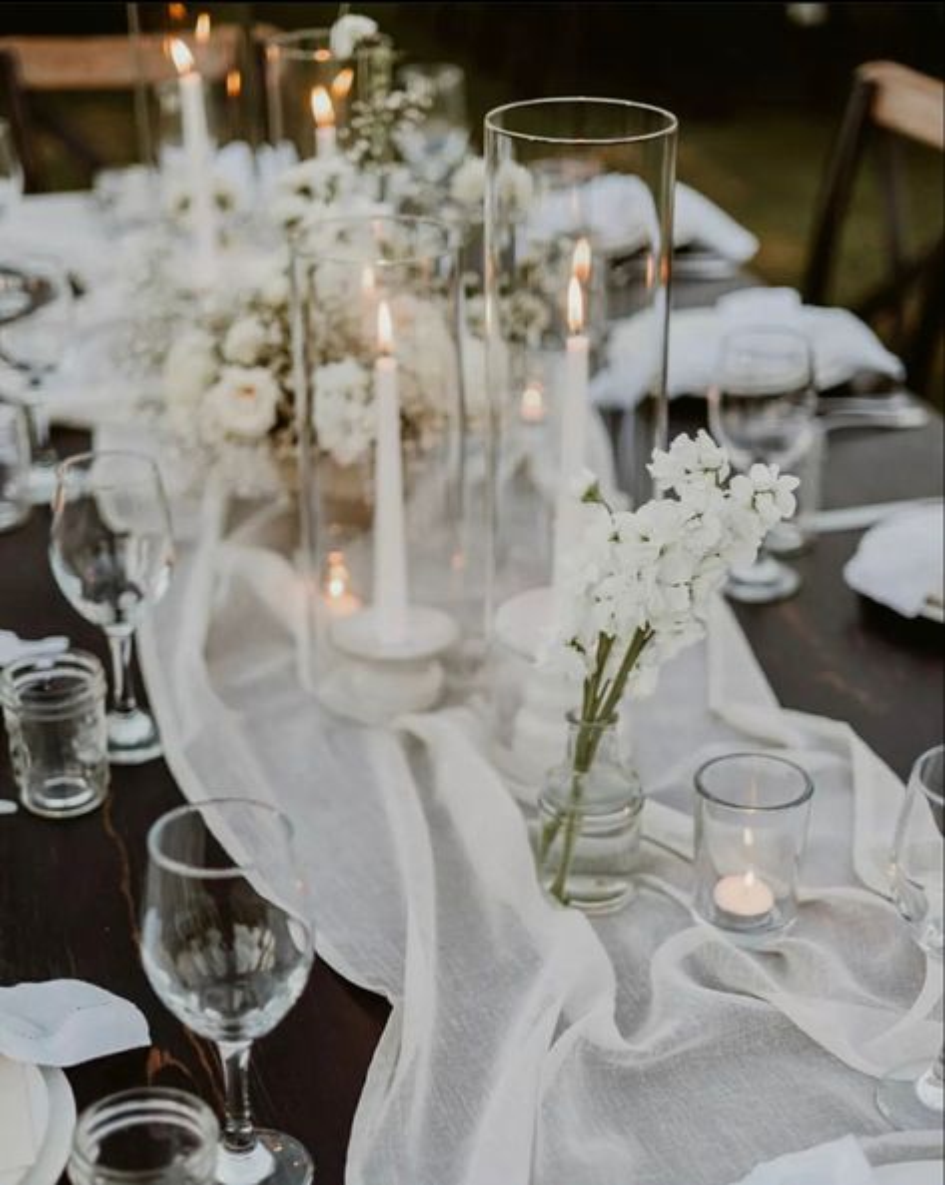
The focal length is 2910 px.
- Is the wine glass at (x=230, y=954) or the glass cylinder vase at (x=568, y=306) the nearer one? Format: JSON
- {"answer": "wine glass"}
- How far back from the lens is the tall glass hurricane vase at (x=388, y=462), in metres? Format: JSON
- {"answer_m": 1.76}
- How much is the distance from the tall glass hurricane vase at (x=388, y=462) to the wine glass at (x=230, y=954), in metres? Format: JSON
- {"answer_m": 0.50}
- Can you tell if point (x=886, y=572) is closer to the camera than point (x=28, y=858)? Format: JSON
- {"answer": false}
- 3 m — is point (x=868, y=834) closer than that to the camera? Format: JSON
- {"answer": true}
